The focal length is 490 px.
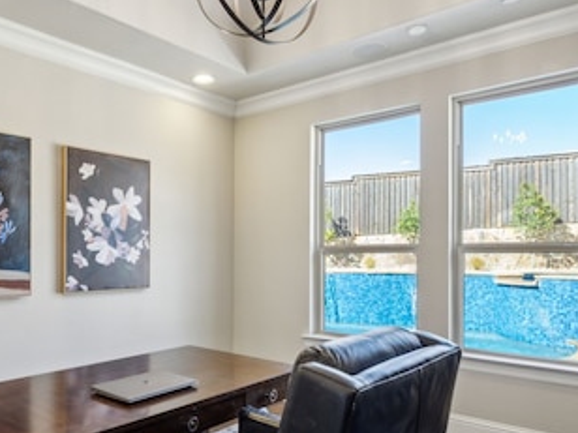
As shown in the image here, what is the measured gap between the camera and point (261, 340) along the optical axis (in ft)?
14.3

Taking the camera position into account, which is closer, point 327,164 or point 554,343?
point 554,343

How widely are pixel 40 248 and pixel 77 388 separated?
148 cm

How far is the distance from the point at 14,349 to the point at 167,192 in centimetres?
173

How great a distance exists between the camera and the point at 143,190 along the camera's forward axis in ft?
11.9

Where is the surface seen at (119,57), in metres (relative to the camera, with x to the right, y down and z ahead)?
(-1.23, -1.12, 3.42)

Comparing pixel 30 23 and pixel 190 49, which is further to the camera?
pixel 190 49

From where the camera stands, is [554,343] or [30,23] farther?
[554,343]

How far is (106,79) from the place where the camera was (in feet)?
11.3

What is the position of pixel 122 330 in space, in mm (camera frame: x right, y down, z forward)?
(-1258, 866, 3432)

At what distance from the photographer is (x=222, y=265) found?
4436 millimetres

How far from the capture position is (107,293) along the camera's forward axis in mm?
3334

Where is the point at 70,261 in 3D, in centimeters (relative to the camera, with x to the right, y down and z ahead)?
(-148, 30, 304)

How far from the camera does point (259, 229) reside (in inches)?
176

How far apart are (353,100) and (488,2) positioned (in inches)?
44.2

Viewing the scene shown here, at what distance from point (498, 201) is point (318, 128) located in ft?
4.88

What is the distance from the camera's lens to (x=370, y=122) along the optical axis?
4.14 meters

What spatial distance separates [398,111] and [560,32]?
1001 millimetres

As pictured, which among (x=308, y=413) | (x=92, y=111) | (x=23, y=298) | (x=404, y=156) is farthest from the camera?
(x=404, y=156)

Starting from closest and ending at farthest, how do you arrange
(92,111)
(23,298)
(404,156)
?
(23,298)
(92,111)
(404,156)

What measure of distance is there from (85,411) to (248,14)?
10.9 feet

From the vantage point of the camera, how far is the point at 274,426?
187cm

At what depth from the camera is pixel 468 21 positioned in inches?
135
